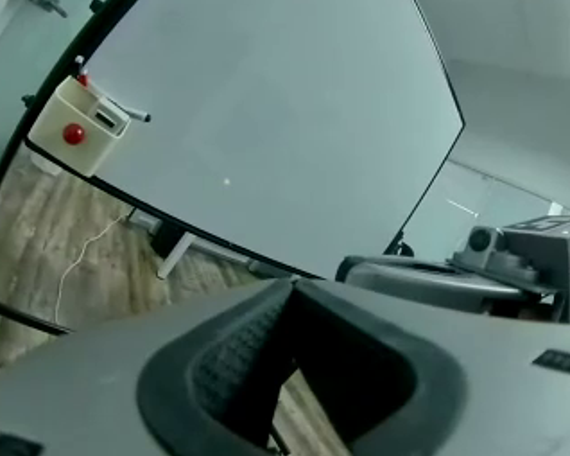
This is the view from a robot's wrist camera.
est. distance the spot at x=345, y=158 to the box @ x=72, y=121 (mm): 649
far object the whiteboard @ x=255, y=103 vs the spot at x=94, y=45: whiteboard @ x=255, y=103
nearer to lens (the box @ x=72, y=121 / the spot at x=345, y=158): box @ x=72, y=121
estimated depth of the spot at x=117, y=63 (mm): 363
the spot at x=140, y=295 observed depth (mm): 1545
